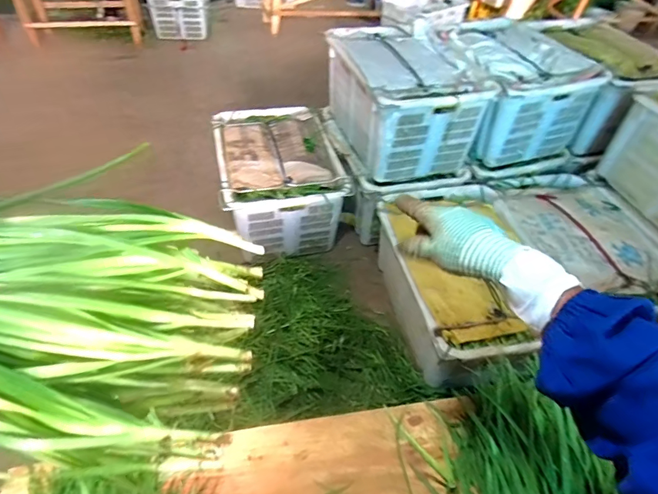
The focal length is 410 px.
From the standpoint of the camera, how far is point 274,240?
171.0 centimetres

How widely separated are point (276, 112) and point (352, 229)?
2.202 feet

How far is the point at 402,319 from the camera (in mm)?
1575

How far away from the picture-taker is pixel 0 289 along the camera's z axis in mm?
244

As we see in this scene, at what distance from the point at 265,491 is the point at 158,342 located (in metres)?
0.494

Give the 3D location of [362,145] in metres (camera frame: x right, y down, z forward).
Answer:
(0.142, -0.427, 1.722)

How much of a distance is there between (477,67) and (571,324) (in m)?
1.628

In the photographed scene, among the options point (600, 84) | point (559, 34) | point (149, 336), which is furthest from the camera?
point (559, 34)

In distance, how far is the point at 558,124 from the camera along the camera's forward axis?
173.2cm

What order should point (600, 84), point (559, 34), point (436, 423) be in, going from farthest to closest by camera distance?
point (559, 34) → point (600, 84) → point (436, 423)

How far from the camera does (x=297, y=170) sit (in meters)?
1.711

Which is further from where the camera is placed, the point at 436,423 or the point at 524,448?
the point at 436,423

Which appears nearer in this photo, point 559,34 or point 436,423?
point 436,423

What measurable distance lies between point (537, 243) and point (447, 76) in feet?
2.358

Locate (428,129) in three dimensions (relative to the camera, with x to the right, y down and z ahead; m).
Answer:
(0.366, -0.433, 1.504)

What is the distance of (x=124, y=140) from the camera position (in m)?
2.571

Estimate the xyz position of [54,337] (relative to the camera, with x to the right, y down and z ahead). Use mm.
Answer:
(-169, 55, 251)

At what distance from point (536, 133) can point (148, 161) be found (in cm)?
208.5

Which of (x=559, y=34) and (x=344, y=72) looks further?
(x=559, y=34)

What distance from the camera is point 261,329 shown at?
1.397 meters

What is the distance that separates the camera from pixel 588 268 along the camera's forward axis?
1512 millimetres

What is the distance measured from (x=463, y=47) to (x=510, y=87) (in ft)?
1.031

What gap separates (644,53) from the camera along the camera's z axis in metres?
1.740
